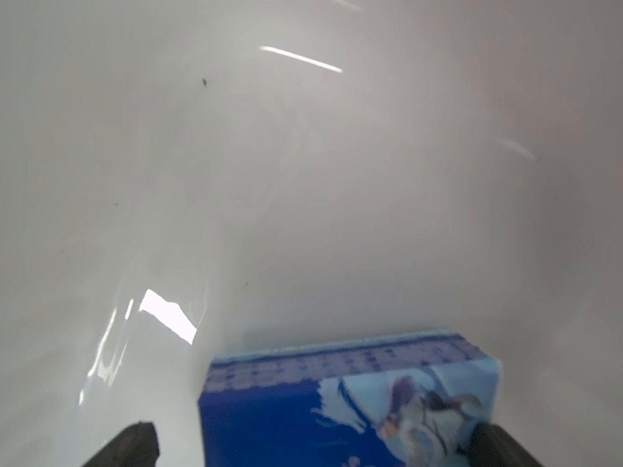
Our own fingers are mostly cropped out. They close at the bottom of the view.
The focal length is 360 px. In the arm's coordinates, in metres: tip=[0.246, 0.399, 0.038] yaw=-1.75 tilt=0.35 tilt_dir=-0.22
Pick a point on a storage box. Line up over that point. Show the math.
Storage box: pixel (314, 142)
Going straight down, the gripper lands at: (316, 445)
Offset right in the picture ≈ -0.001 m
Offset up in the picture ≈ 0.076 m
Picture right, in the arm's axes = (cos(yaw), sin(yaw)) = (cos(-1.75), sin(-1.75)) = (-0.178, -0.984)
Picture up, in the arm's axes = (-sin(yaw), cos(yaw)) = (0.984, -0.178)
Move = offset right · picture right + offset up · picture up = -0.001 · (-0.178, -0.984) + 0.076 · (0.984, -0.178) = (0.075, -0.013) m
Goal = tip + move = (0.246, 0.399) + (0.075, -0.013) = (0.321, 0.386) m
Length of the move = √(0.075² + (-0.013)²) = 0.076 m
Already lined up (within 0.02 m)? 0.076 ≥ 0.02, so no
